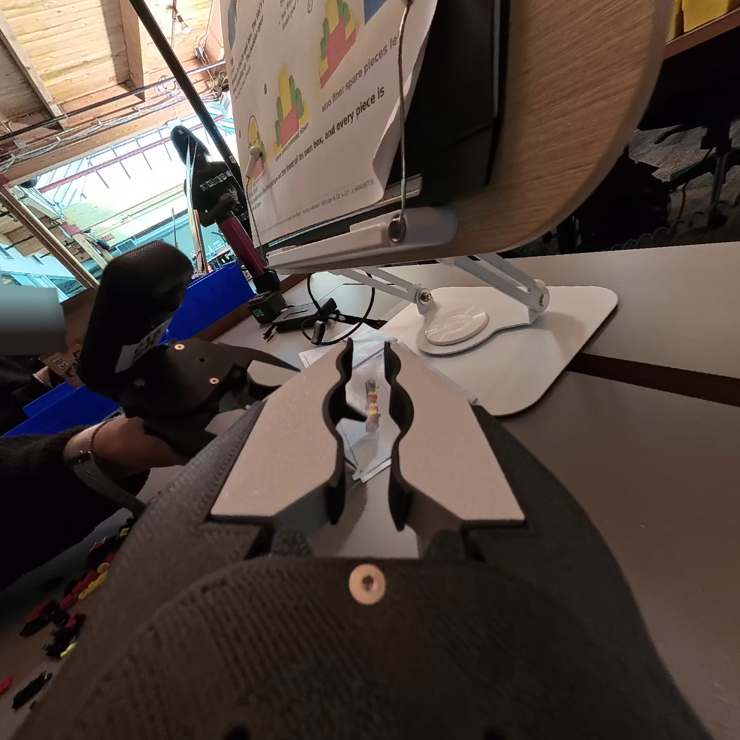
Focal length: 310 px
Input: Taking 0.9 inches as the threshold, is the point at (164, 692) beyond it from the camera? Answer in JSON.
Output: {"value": true}
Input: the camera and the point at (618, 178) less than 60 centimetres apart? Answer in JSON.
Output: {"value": false}
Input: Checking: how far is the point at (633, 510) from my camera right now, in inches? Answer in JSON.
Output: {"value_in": 5.5}
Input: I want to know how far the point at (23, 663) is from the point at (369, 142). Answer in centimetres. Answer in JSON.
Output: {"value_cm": 42.0}
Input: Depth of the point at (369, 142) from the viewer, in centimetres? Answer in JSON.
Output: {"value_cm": 15.2}
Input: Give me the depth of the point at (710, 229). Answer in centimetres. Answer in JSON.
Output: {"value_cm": 138.8}
